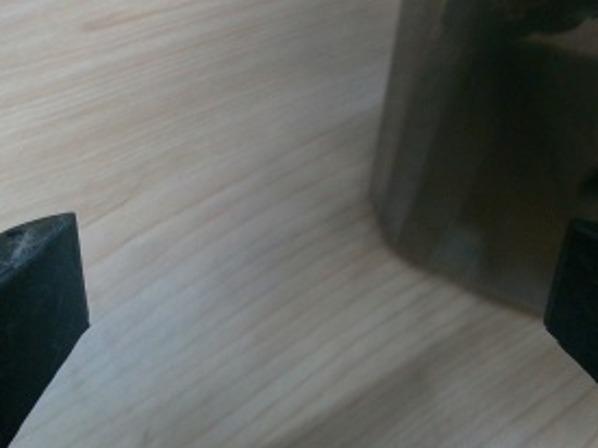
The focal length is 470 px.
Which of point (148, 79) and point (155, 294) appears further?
point (148, 79)

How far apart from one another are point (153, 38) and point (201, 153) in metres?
0.07

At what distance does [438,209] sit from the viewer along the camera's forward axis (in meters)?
0.13

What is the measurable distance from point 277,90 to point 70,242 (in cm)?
12.4

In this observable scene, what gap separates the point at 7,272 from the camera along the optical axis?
0.07m

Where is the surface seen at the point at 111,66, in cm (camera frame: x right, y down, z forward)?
(-7.6, -6.4, 18.7)

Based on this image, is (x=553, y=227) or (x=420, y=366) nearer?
(x=553, y=227)

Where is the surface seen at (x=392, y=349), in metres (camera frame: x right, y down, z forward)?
(0.027, 0.036, 0.137)

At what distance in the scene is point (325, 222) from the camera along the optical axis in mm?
157

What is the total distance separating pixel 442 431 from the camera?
0.13 meters

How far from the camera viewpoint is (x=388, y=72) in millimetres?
191

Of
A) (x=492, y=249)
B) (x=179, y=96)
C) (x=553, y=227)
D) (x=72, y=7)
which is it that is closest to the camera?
(x=553, y=227)

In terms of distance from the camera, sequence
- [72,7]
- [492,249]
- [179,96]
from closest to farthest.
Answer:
1. [492,249]
2. [179,96]
3. [72,7]

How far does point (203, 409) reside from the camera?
0.414 feet

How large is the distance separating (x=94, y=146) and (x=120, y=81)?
3.3 cm

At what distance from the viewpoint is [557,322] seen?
0.275 feet

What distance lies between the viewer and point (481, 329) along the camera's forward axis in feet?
0.47

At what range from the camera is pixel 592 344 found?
76mm

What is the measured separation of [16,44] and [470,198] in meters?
0.19

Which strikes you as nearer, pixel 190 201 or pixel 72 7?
pixel 190 201

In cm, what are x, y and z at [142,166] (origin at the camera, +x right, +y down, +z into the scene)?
(-5.5, -2.0, 16.4)

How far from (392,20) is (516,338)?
0.14m

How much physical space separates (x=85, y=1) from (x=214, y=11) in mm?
59
